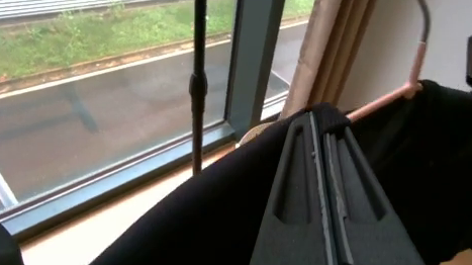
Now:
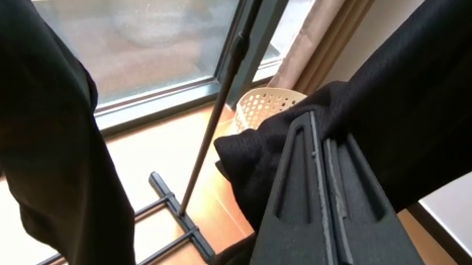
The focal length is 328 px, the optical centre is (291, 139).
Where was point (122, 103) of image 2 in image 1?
[136, 158]
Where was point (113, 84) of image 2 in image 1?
[129, 142]
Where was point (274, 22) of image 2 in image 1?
[268, 57]
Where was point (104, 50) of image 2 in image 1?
[109, 110]
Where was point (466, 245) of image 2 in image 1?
out of view
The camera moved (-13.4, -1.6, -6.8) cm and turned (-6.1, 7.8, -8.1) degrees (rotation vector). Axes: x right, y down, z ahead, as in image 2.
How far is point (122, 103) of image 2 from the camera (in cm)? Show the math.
In image 1: (136, 158)
Lens distortion: small
With the camera's turn undone = (136, 158) rotated by (6.1, -7.8, 8.1) degrees = (78, 96)
Disparity in x = 78 - 122 = -44 px
Pixels from centre = 78 - 291 = -213 px
Depth = (focal length * move right - pixels from centre * move ahead) / disparity = (328 * (-13.4) - (-213) * (-6.8)) / (-44) = (-4395.2 - 1448.4) / (-44) = -5843.6 / (-44) = 132.8 cm
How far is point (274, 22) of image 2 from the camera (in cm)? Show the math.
In image 1: (268, 57)
Lens distortion: small
With the camera's turn undone = (268, 57) rotated by (6.1, -7.8, 8.1) degrees = (236, 11)
Disparity in x = 236 - 274 = -38 px
Pixels from centre = 236 - 291 = -55 px
Depth = (focal length * move right - pixels from centre * move ahead) / disparity = (328 * (-13.4) - (-55) * (-6.8)) / (-38) = (-4395.2 - 374) / (-38) = -4769.2 / (-38) = 125.5 cm
